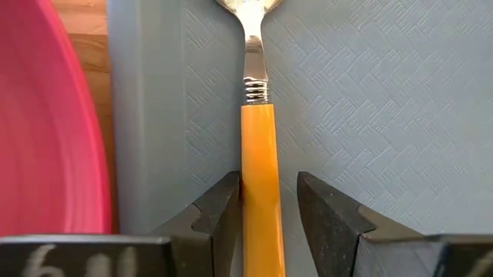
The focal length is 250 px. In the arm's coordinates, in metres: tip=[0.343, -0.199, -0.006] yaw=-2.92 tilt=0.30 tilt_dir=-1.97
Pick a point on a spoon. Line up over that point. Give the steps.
Spoon: at (263, 228)
Where the gripper would land: (271, 184)
Gap right in the image ≈ -0.006 m
Gap up in the image ≈ -0.014 m
Image right, in the arm's axes = (cos(yaw), sin(yaw)) = (cos(-2.92), sin(-2.92)) = (-0.976, -0.220)
Image up, in the arm's axes = (-sin(yaw), cos(yaw)) = (0.220, -0.976)
Move = gap right × image right + gap up × image up = -0.006 × (-0.976, -0.220) + (-0.014) × (0.220, -0.976) = (0.003, 0.015) m
Target = tip + move = (0.343, -0.199) + (0.003, 0.015) = (0.346, -0.184) m
Length of the move = √(0.003² + 0.015²) = 0.015 m
Already lined up (within 0.02 m)? 0.015 < 0.02, so yes
